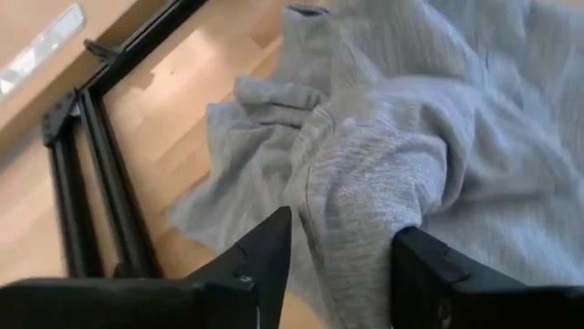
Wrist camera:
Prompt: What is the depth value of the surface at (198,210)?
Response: Depth: 24cm.

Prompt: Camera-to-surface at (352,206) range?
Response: The surface at (352,206) sits about 9cm away.

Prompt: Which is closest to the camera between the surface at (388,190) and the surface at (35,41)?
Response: Looks like the surface at (388,190).

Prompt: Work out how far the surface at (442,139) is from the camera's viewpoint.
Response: Approximately 12cm.

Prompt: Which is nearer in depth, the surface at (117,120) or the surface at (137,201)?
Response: The surface at (137,201) is nearer.

